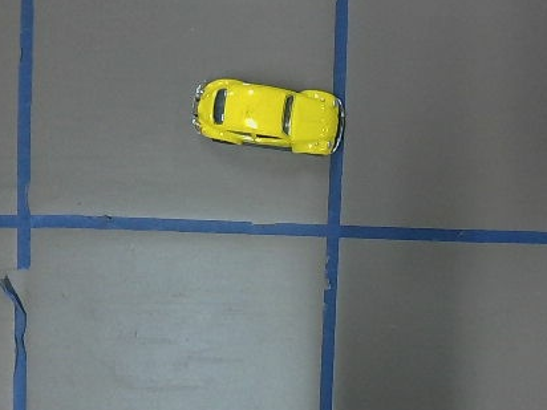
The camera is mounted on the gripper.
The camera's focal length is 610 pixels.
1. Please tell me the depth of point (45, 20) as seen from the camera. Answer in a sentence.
Point (45, 20) sits 49.7 cm from the camera.
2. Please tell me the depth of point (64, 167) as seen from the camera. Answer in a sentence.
Point (64, 167) sits 49.7 cm from the camera.
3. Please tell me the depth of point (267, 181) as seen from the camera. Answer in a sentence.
Point (267, 181) sits 48.7 cm from the camera.
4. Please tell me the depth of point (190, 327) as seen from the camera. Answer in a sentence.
Point (190, 327) sits 48.9 cm from the camera.
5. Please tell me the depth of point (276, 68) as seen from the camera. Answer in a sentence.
Point (276, 68) sits 48.6 cm from the camera.
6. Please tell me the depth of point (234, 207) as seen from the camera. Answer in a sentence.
Point (234, 207) sits 48.8 cm from the camera.
